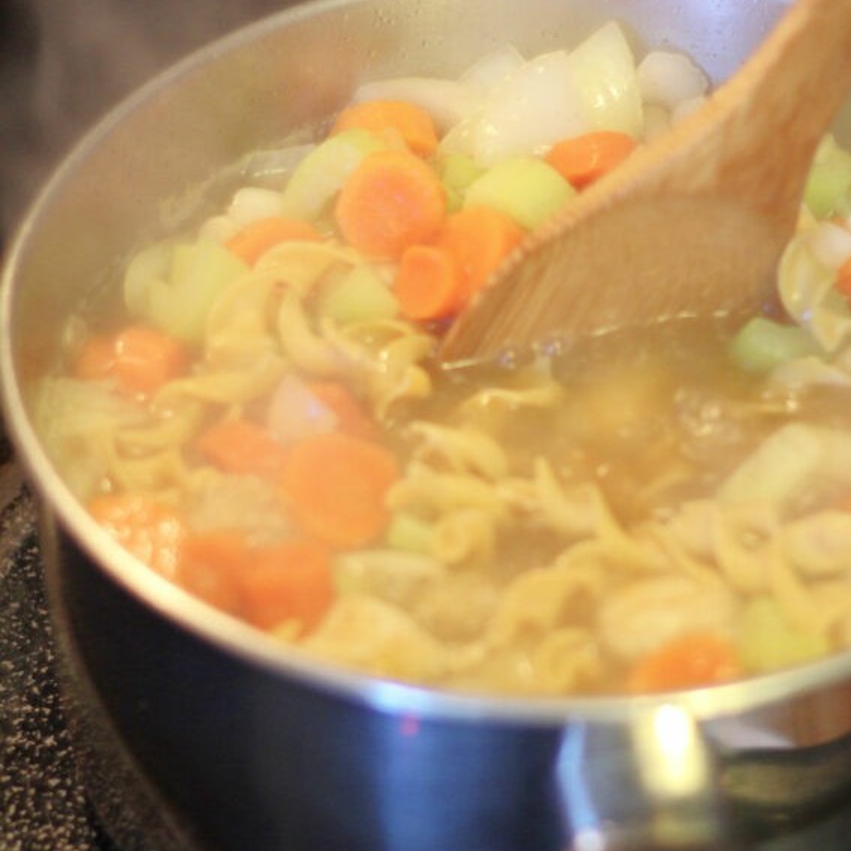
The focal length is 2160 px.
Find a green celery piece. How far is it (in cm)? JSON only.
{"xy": [521, 189], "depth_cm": 47.9}
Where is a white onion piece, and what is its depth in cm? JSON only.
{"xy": [608, 81], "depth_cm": 49.8}
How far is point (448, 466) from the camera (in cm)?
42.9
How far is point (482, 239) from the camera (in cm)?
46.7
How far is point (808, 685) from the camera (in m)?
0.323
